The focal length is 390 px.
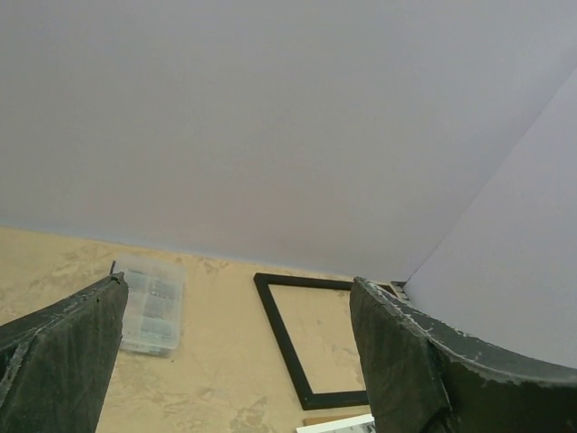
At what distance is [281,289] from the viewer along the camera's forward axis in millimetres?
943

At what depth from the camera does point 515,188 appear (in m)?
1.006

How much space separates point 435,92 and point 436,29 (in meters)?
0.132

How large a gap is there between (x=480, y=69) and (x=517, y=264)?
0.463 metres

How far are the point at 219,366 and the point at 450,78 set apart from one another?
0.752 m

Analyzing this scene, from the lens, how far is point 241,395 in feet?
2.153

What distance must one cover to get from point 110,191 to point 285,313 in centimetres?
46.1

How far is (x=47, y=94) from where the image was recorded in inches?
24.95

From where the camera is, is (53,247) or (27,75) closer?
(27,75)

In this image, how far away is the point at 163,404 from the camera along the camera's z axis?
0.582 metres

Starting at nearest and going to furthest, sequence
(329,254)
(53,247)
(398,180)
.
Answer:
(53,247), (398,180), (329,254)

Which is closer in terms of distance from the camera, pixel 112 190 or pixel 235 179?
pixel 112 190

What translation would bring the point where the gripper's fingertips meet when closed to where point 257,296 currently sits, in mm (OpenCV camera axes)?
(-54, 157, 736)

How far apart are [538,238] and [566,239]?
58 millimetres

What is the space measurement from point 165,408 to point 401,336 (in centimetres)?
59.0

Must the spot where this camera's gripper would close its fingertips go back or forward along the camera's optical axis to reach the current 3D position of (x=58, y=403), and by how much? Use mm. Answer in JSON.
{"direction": "back", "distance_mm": 57}

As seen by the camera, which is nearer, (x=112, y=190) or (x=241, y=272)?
(x=112, y=190)

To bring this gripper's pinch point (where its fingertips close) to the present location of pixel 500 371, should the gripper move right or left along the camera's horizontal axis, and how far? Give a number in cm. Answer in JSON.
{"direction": "right", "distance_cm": 5.4}

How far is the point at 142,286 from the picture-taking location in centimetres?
71.6

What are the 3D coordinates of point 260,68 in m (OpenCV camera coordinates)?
(-0.054, -0.275, 0.717)

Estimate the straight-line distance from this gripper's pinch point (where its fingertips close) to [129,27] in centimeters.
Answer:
62.4

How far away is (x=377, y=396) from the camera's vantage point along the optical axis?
0.116 metres

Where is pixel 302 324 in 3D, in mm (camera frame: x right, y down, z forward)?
(30, 242, 873)

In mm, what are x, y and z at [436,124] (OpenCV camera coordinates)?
(338, -209, 913)

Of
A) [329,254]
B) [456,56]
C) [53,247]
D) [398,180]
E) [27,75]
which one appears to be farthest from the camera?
[329,254]

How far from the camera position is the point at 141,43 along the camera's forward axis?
634 millimetres

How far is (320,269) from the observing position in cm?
108.9
